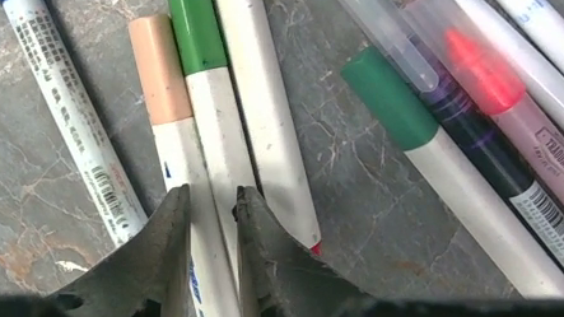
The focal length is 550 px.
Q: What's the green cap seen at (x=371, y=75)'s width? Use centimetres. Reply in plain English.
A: From the image, the width of the green cap seen at (x=371, y=75) is estimated at 1.2 centimetres.
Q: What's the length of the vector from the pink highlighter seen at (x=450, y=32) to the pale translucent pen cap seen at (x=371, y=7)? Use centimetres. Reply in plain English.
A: Straight-line distance, the pink highlighter seen at (x=450, y=32) to the pale translucent pen cap seen at (x=371, y=7): 2.2 centimetres.
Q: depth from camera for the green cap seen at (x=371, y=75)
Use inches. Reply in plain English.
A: The estimated depth of the green cap seen at (x=371, y=75) from the camera is 6.0 inches.
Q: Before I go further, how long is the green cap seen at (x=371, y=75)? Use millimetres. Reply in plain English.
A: Tip to tip, the green cap seen at (x=371, y=75) measures about 31 millimetres.
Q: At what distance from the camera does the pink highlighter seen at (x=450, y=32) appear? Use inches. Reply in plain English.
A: The camera sees the pink highlighter seen at (x=450, y=32) at a depth of 5.7 inches.
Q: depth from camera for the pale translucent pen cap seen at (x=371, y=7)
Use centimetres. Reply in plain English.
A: The range from the camera to the pale translucent pen cap seen at (x=371, y=7) is 14.8 centimetres.
